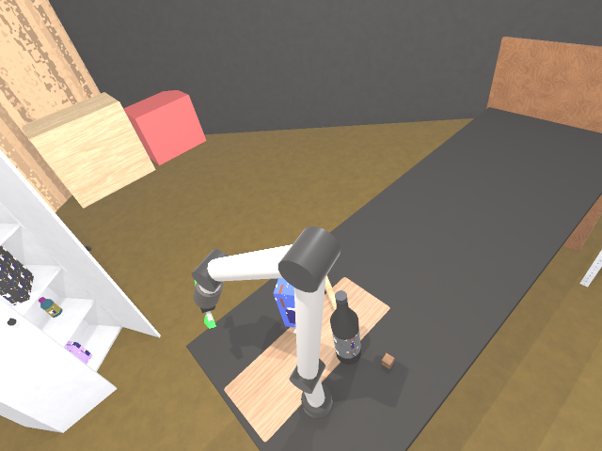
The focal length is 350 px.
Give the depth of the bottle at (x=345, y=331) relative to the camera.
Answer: Approximately 90.4 cm
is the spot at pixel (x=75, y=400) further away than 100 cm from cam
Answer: Yes
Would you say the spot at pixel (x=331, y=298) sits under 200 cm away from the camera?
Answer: Yes
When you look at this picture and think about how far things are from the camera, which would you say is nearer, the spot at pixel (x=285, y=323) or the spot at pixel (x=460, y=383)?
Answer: The spot at pixel (x=285, y=323)
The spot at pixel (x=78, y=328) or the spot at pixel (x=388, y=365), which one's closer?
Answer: The spot at pixel (x=388, y=365)
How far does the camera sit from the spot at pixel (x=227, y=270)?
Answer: Approximately 64.8 cm
